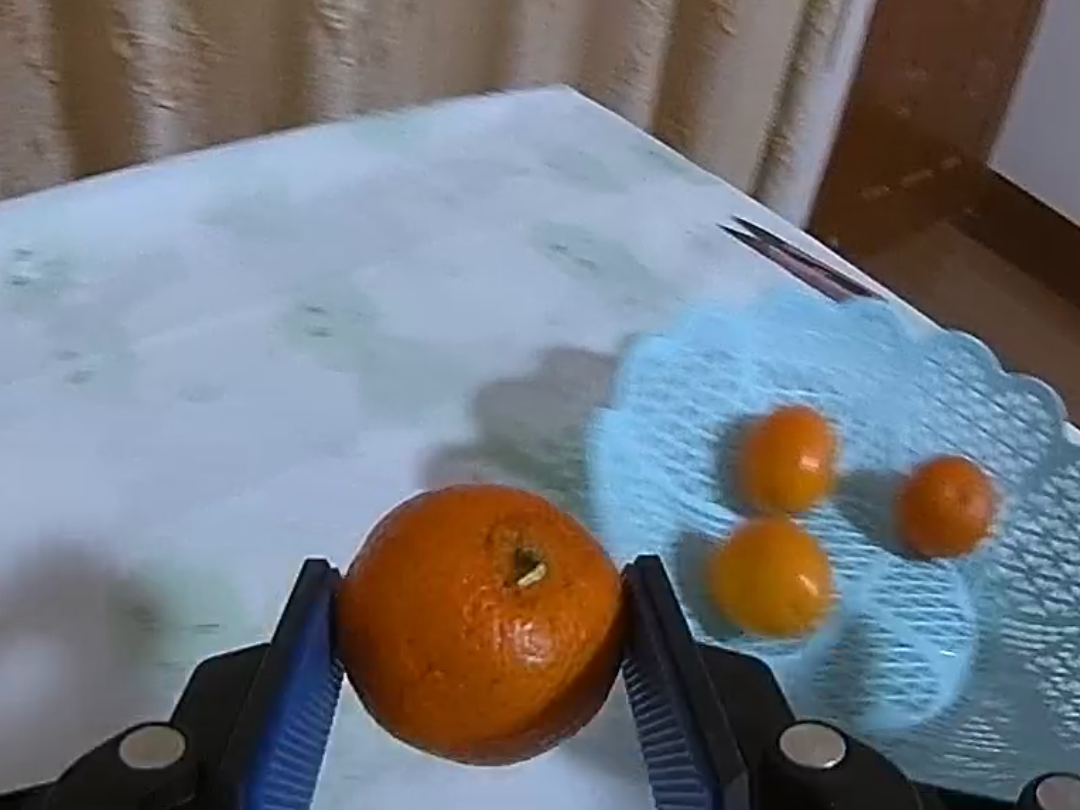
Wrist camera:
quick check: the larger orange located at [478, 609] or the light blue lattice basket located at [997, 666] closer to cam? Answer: the larger orange
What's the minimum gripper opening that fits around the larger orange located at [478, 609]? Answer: approximately 3.7 cm
